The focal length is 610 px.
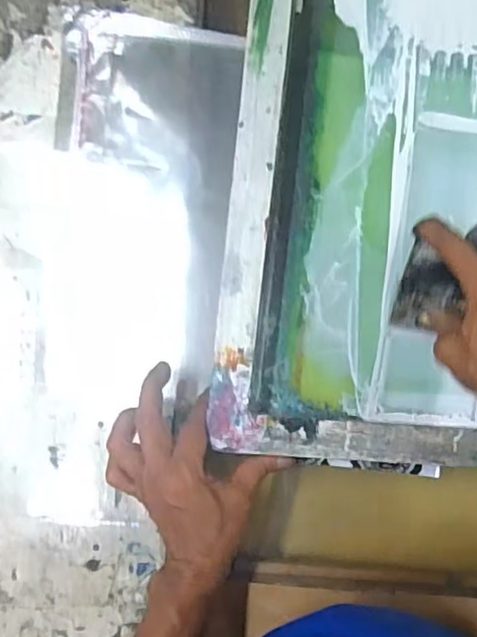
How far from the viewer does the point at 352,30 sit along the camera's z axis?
21.33 inches

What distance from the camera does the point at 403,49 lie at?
536 millimetres

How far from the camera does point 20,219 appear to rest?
557 millimetres

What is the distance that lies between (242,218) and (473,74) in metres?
0.23

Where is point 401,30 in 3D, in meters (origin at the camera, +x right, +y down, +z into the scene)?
(0.138, -0.227, 0.537)

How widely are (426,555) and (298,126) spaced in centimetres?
38.1

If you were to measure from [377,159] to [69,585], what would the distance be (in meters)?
0.44

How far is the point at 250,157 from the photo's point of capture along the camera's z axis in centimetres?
50.1

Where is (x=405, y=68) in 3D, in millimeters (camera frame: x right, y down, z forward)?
(142, -197, 533)

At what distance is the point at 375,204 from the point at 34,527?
0.39 m

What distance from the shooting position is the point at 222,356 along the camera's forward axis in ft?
1.58

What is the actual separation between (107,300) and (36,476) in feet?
0.52

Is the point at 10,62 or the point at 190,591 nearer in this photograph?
the point at 190,591

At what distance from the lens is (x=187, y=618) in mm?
418

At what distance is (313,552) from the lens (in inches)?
20.15

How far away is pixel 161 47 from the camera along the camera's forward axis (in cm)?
56.4

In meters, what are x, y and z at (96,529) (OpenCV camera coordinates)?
(-0.116, 0.180, 0.510)

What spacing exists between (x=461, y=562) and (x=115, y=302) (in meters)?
0.37

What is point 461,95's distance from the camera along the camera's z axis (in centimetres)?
52.5
